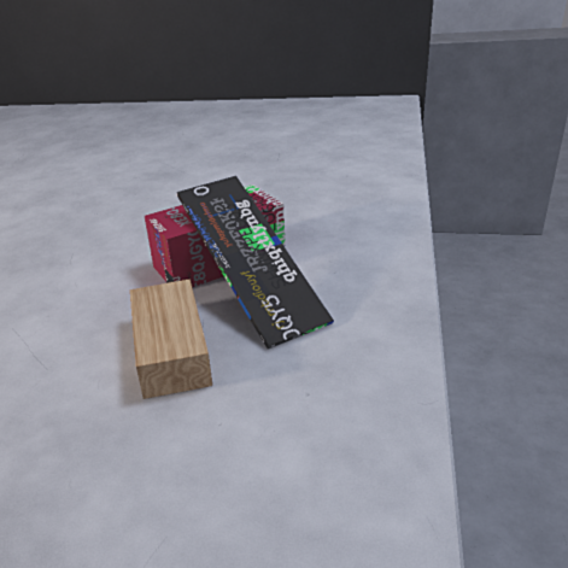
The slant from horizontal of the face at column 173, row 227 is 0 deg.
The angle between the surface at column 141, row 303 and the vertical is 90 deg.
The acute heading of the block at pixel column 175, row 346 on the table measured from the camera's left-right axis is 75 deg.
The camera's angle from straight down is 58 deg.
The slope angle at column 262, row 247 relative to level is 25 deg.
